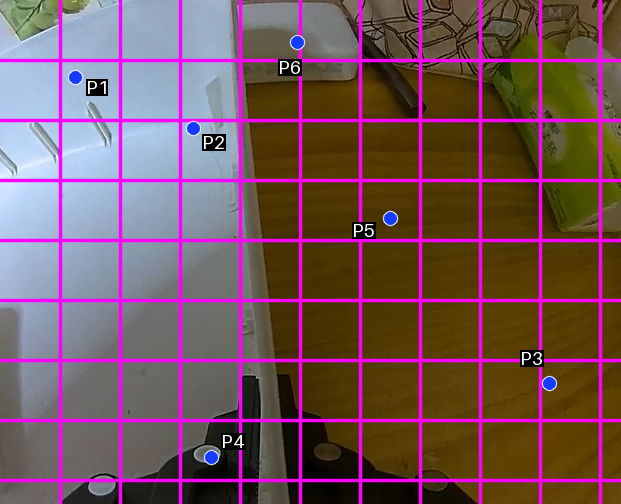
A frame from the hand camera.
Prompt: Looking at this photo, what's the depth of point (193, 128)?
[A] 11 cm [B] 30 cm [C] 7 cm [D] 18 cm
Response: D

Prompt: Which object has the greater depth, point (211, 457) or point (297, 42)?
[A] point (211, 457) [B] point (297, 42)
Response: B

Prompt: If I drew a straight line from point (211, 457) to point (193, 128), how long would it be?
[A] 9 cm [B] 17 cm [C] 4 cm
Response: B

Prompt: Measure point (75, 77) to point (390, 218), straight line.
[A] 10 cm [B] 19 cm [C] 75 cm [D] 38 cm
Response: B

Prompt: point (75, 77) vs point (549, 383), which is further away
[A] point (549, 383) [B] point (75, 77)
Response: A

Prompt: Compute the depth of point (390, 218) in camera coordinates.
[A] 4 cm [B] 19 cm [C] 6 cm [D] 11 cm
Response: B

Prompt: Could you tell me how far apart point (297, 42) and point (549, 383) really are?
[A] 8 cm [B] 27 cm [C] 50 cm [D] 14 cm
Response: B

